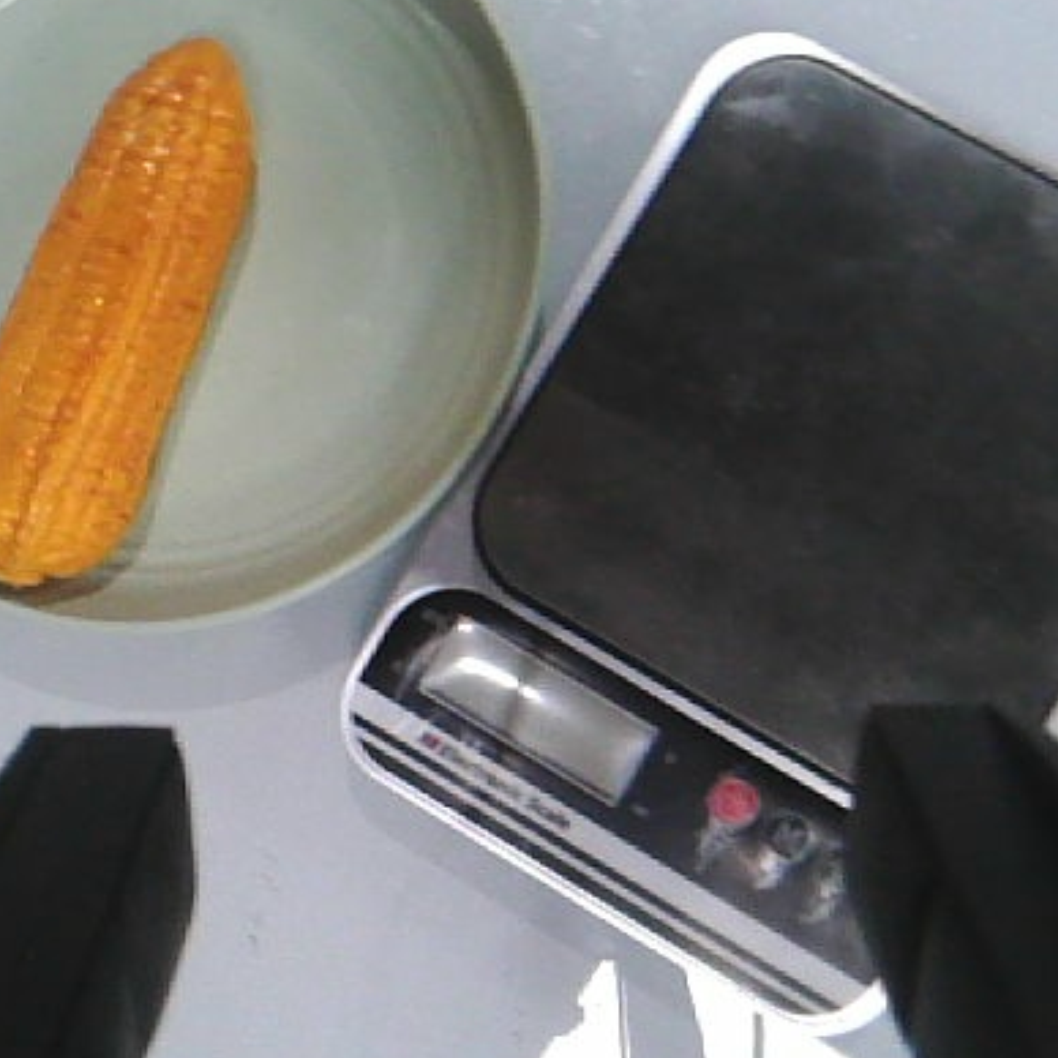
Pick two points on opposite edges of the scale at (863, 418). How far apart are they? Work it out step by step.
Physical size ≈ 19.6 cm
Edge pixels: (576, 898), (1012, 158)
Size in pixels = √((1012 − 576)² + (898 − 158)²) = 859 px
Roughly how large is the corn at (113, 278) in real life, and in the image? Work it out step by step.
Physical size ≈ 13.6 cm
Edge pixels: (6, 584), (198, 39)
Size in pixels = √((198 − 6)² + (584 − 39)²) = 578 px
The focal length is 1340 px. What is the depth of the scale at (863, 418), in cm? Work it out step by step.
Distance from the camera = focal length × physical size ÷ size in pixels = 1340 × 19.6 ÷ 859 = 30.6 cm
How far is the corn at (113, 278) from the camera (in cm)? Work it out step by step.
Distance from the camera = focal length × physical size ÷ size in pixels = 1340 × 13.6 ÷ 578 = 31.5 cm
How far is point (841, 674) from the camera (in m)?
0.30
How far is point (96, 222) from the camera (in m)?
0.31
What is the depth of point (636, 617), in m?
0.30
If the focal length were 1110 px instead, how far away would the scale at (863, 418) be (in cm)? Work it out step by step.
Distance from the camera = focal length × physical size ÷ size in pixels = 1110 × 19.6 ÷ 859 = 25.3 cm
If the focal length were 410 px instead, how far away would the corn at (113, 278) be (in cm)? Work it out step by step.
Distance from the camera = focal length × physical size ÷ size in pixels = 410 × 13.6 ÷ 578 = 9.6 cm
